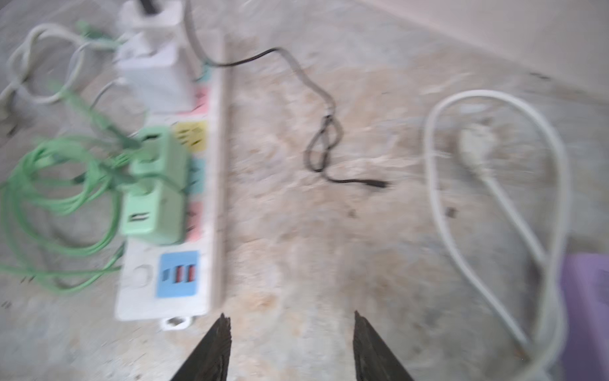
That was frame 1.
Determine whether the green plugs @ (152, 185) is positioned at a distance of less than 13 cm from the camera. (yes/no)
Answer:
No.
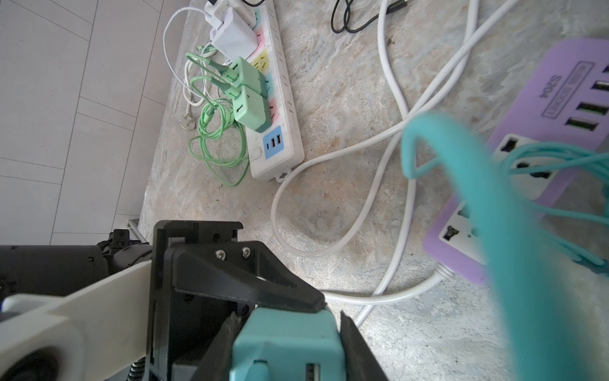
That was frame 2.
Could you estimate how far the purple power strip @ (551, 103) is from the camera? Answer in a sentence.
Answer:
Along the camera's viewing axis, the purple power strip @ (551, 103) is 16.1 cm out.
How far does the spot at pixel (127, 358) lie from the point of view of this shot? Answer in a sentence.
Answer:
Along the camera's viewing axis, the spot at pixel (127, 358) is 10.5 cm out.
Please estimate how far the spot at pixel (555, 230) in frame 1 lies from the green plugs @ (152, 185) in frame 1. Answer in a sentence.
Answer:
In the real scene, the spot at pixel (555, 230) in frame 1 and the green plugs @ (152, 185) in frame 1 are separated by 37.1 cm, point to point.
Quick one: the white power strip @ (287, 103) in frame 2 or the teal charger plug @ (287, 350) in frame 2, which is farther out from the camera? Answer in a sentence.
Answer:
Depth comparison of the teal charger plug @ (287, 350) in frame 2 and the white power strip @ (287, 103) in frame 2: the farther is the white power strip.
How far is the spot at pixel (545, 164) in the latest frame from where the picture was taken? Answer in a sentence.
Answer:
Seen from the camera, the spot at pixel (545, 164) in the latest frame lies at a depth of 15.7 cm.
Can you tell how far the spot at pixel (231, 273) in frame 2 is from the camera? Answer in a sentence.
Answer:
The distance between the lens and the spot at pixel (231, 273) in frame 2 is 10.7 cm.
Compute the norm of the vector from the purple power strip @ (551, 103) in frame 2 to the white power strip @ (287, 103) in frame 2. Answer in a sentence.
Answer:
The vector from the purple power strip @ (551, 103) in frame 2 to the white power strip @ (287, 103) in frame 2 has a length of 24.8 cm.
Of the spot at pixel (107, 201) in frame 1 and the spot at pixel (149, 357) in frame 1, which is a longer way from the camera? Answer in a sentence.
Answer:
For the spot at pixel (107, 201) in frame 1 versus the spot at pixel (149, 357) in frame 1, the deeper object is the spot at pixel (107, 201) in frame 1.
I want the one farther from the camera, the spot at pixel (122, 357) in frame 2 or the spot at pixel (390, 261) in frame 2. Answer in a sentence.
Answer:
As for the spot at pixel (122, 357) in frame 2 and the spot at pixel (390, 261) in frame 2, the farther away is the spot at pixel (390, 261) in frame 2.
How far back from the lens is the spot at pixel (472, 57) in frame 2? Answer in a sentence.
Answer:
The distance from the camera to the spot at pixel (472, 57) in frame 2 comes out to 21.8 cm.
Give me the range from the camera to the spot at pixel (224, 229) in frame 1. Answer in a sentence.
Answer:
The spot at pixel (224, 229) in frame 1 appears at a camera distance of 21.9 cm.
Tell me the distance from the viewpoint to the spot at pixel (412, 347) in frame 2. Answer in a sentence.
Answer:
The spot at pixel (412, 347) in frame 2 lies at roughly 20.5 cm from the camera.
